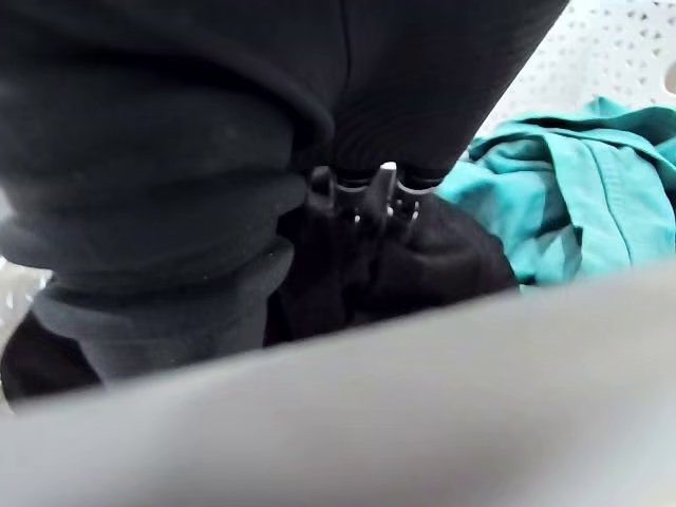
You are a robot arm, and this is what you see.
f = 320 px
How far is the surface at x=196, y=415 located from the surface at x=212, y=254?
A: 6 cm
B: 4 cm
B: 4 cm
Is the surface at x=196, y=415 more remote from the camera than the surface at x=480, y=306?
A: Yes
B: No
B: No
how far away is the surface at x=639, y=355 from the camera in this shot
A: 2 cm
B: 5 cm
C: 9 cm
C: 9 cm
